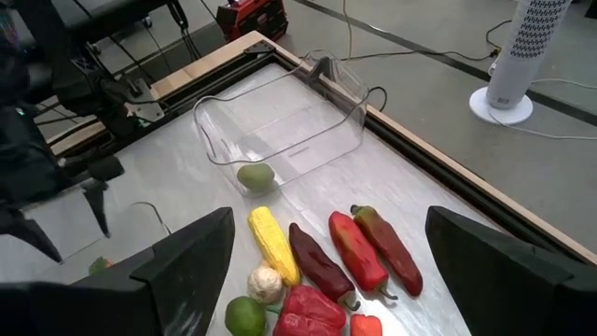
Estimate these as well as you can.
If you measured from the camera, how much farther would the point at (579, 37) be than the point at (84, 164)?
Around 140.2 centimetres
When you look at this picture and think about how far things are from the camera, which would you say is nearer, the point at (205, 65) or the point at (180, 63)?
The point at (205, 65)
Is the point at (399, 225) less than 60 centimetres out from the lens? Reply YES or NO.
YES
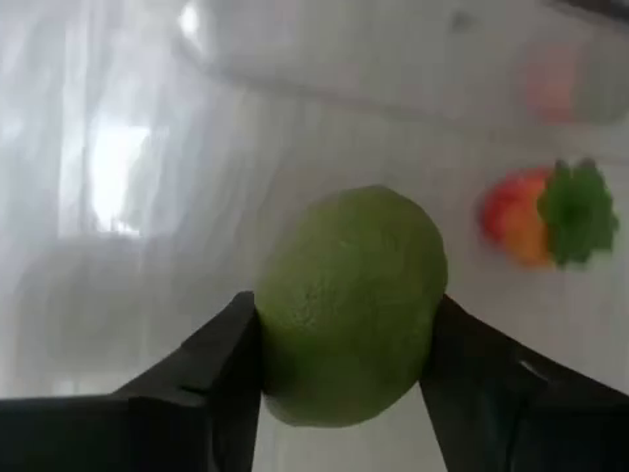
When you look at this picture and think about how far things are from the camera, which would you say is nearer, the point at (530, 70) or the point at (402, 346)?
The point at (402, 346)
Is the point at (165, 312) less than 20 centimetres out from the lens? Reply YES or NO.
YES
